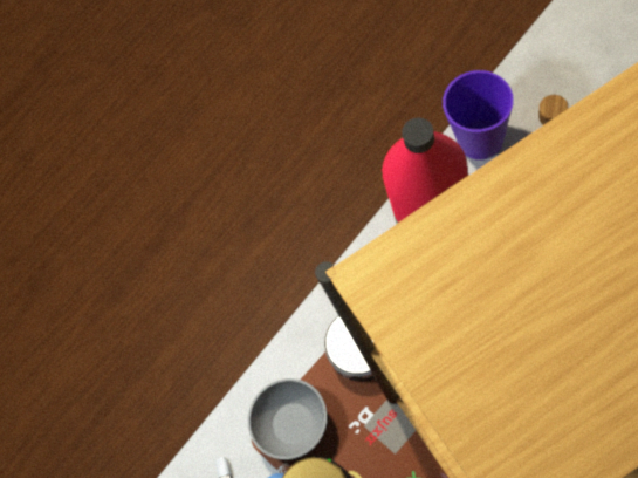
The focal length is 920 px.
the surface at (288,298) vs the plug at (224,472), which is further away The surface at (288,298).
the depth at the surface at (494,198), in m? 0.70 m.
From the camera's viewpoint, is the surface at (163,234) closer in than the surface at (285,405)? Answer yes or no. No.
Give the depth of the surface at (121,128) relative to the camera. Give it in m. 2.47 m.
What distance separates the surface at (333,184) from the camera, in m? 2.29 m.
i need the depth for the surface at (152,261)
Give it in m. 2.30 m.
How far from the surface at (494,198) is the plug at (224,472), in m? 0.55 m.
